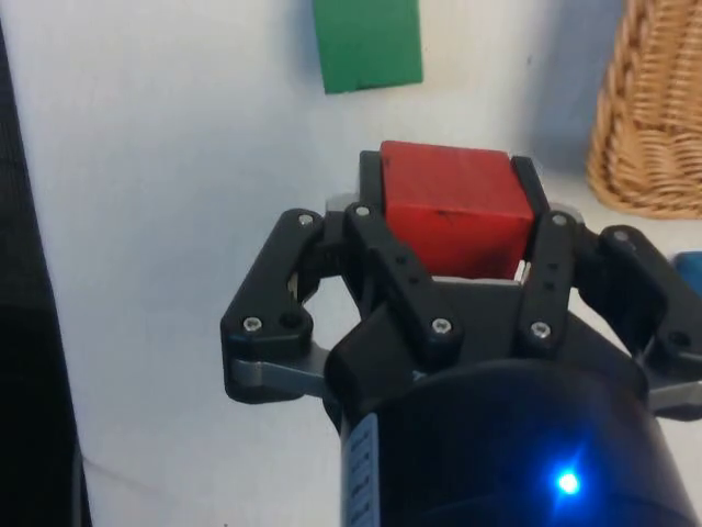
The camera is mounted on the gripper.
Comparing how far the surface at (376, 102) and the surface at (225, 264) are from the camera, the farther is the surface at (225, 264).
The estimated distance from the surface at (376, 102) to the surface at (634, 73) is 5 inches.
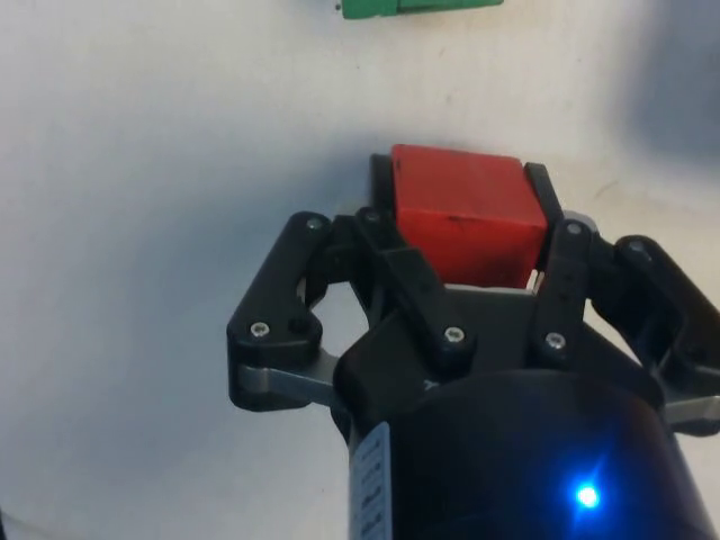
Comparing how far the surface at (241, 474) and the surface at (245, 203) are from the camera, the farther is the surface at (241, 474).
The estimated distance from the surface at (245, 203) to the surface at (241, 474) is 7 inches.
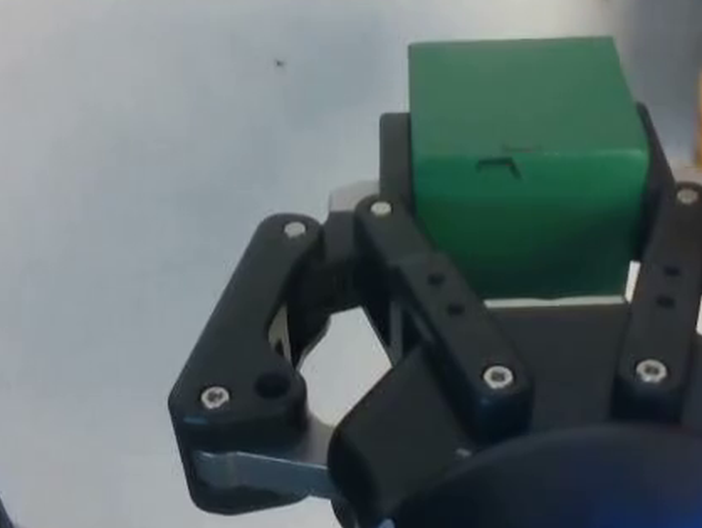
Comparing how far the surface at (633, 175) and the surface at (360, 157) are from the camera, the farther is the surface at (360, 157).
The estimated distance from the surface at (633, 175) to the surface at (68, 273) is 12 inches.
